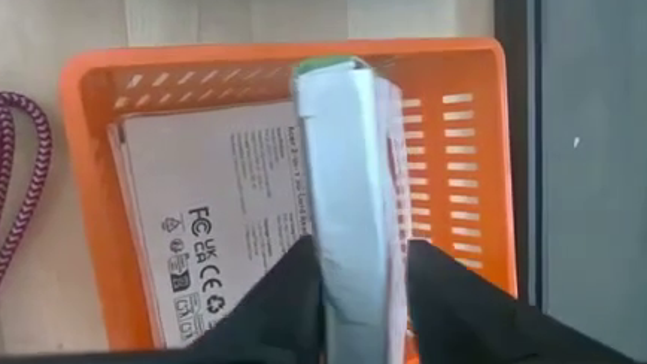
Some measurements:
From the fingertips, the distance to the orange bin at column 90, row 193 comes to 6.8 cm.
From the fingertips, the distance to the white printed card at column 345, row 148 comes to 4.0 cm.
